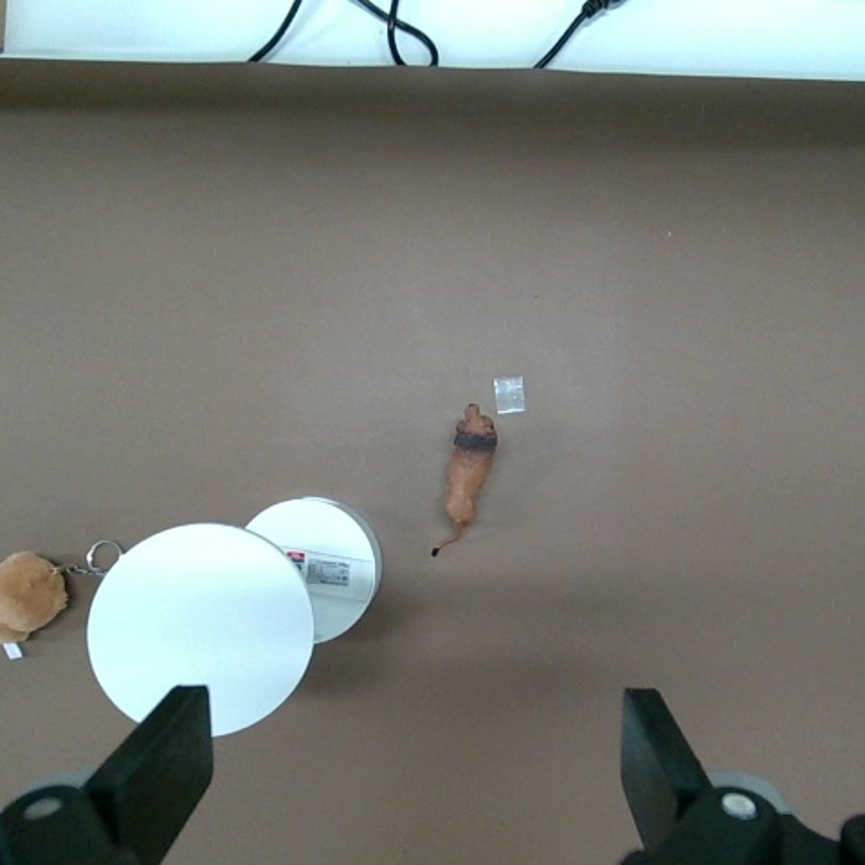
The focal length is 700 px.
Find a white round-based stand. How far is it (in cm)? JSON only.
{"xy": [202, 604], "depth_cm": 37.4}
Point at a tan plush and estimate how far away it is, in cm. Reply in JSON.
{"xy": [11, 602], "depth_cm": 55.0}
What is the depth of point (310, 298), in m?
0.598
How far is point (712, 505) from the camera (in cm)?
59.7
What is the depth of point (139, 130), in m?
0.599
